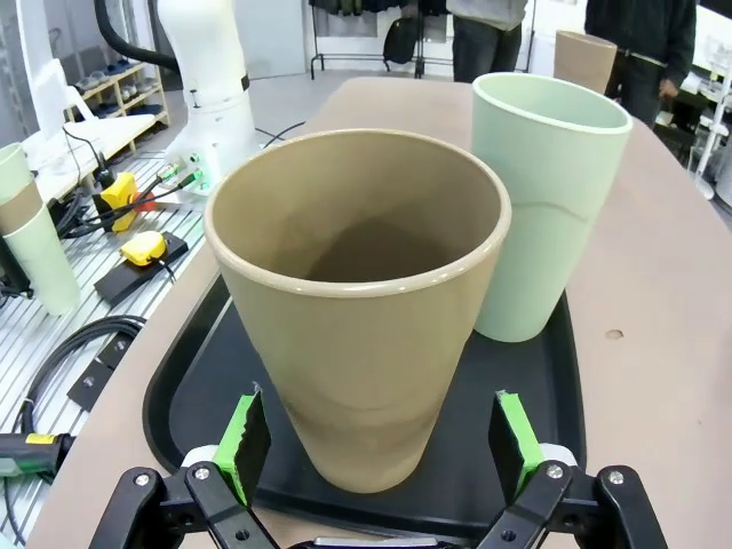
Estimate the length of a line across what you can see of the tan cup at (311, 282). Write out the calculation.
Actual size ≈ 7.5 cm
Endpoints: (209, 243), (465, 343)
Apparent size = √((465 - 209)² + (343 - 243)²) = 275 px
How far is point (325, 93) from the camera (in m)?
3.236
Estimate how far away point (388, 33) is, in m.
3.230
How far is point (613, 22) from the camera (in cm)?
115.3
